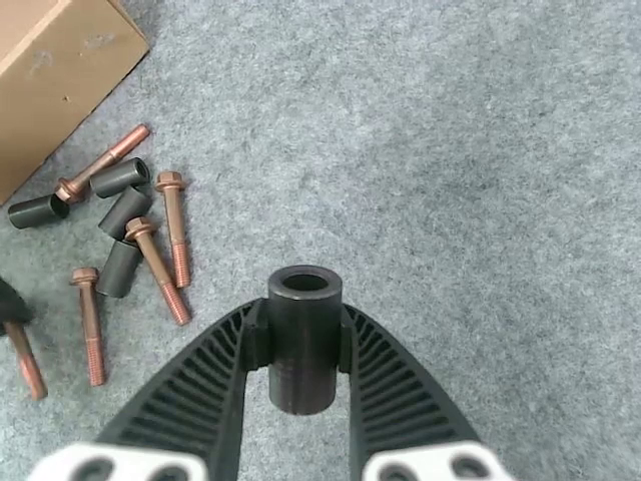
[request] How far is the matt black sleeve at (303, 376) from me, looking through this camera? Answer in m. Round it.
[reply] 0.13 meters
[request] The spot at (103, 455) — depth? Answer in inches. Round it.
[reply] 3 inches
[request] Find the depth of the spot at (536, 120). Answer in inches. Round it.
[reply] 11 inches
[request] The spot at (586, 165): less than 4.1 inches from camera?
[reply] no
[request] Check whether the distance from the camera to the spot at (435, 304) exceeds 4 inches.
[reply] yes
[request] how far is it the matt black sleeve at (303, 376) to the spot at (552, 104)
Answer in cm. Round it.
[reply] 23 centimeters
